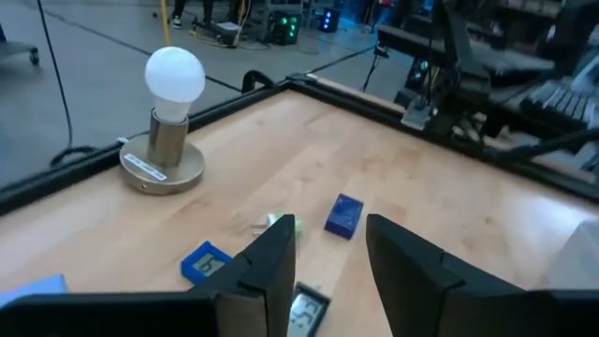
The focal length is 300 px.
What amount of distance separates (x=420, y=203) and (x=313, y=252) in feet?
0.69

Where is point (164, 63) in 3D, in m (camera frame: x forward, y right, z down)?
(0.294, -0.135, -0.106)

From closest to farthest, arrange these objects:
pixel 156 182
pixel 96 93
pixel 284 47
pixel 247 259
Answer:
pixel 247 259, pixel 156 182, pixel 96 93, pixel 284 47

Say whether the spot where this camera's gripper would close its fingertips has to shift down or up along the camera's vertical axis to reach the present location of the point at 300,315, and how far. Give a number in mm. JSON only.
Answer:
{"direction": "down", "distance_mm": 102}

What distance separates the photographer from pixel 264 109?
2.043ft

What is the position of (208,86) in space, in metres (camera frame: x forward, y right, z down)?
(3.007, -0.932, -0.847)

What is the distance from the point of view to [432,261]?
0.225ft

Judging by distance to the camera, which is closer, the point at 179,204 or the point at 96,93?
the point at 179,204

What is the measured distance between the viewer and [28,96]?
2123 mm

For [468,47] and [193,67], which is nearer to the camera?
[193,67]

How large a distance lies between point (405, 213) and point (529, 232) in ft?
0.66

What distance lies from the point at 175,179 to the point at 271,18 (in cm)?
501.6

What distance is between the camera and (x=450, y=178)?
21.41 inches

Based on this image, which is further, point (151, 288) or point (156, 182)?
point (156, 182)

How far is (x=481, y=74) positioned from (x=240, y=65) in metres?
3.52

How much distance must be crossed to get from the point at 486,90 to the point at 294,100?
15.48 inches

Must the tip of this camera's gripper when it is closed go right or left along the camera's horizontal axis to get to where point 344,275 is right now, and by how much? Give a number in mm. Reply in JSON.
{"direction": "right", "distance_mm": 35}

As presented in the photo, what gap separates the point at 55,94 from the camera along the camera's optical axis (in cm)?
223.4

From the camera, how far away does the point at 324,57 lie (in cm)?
472.5

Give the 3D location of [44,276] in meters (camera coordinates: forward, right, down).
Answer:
(0.249, -0.214, 0.087)

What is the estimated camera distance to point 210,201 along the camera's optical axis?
1.199 ft

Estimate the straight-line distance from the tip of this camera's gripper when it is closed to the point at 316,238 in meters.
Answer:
0.25

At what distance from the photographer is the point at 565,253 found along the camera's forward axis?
350 mm

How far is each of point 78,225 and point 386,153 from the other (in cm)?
48.0

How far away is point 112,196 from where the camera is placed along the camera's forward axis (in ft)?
1.11

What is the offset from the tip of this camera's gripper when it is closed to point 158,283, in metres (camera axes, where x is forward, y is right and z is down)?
(0.157, -0.137, 0.079)

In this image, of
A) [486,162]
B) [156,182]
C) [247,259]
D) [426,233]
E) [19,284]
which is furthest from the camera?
[486,162]
